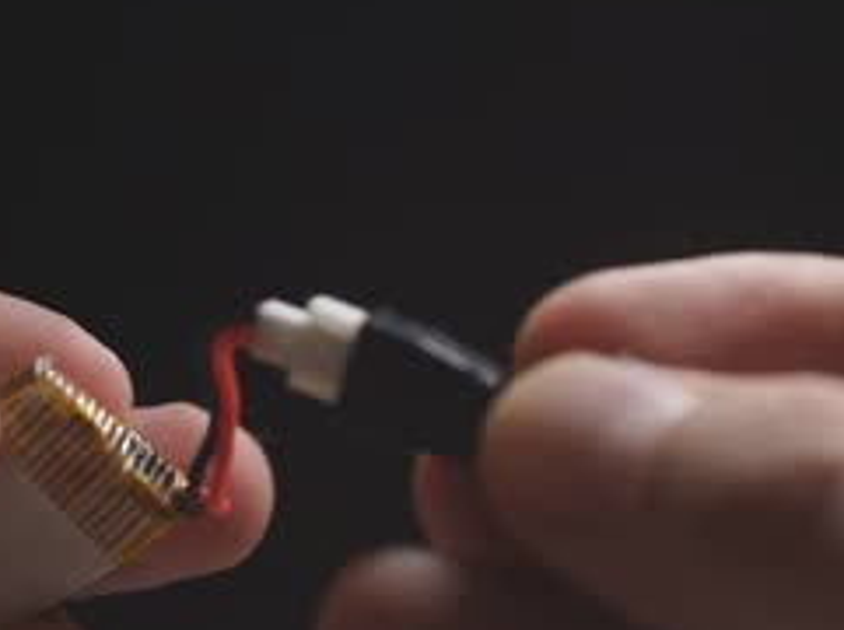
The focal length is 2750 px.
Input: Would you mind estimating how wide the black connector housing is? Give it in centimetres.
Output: 1.0cm
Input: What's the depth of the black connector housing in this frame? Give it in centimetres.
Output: 24.4cm
